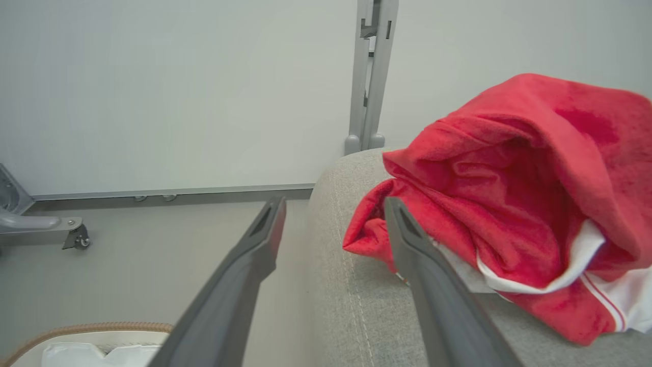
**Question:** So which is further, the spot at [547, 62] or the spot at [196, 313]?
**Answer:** I'd go with the spot at [547, 62].

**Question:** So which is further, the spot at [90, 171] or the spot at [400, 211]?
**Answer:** I'd go with the spot at [90, 171].

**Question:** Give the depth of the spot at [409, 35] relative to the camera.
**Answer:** Estimated at 0.530 metres.

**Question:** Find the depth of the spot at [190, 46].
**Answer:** I'd say 0.501 metres.

